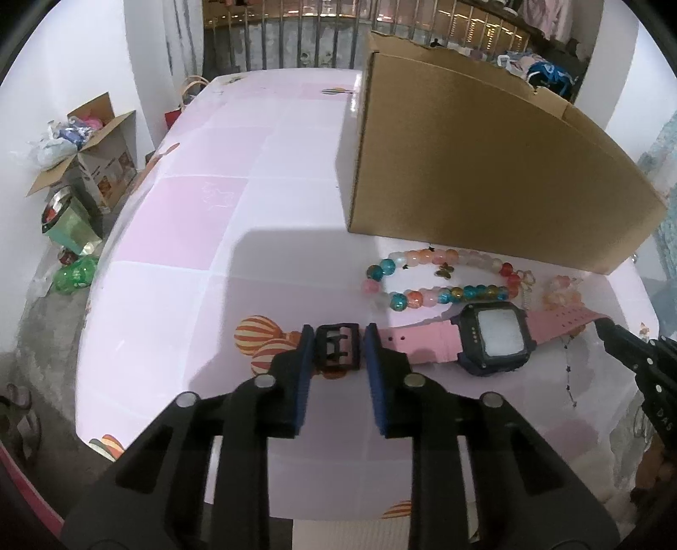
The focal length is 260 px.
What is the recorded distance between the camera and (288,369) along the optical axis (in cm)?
8.6

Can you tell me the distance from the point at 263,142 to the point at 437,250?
195 mm

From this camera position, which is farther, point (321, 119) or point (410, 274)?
point (321, 119)

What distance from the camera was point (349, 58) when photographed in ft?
5.38

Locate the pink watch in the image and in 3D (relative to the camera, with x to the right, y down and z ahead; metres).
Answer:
(493,338), at (0.081, 0.036, 0.117)

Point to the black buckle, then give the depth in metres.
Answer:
(338, 346), 0.117 metres

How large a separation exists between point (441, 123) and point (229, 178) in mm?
172

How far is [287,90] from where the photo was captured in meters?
0.33

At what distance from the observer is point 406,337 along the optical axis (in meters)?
0.12

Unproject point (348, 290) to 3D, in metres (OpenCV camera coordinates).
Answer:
(0.005, 0.012, 0.147)

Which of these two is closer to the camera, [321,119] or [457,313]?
[457,313]

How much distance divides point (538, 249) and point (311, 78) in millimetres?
442

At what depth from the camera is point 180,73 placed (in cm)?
78.4

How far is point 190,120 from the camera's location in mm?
272

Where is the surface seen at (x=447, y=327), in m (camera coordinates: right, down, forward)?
(0.057, 0.030, 0.127)

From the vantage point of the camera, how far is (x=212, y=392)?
4.32 inches

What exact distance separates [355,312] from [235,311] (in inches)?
2.62

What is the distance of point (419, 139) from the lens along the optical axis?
0.349 ft

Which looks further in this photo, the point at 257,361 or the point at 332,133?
the point at 332,133
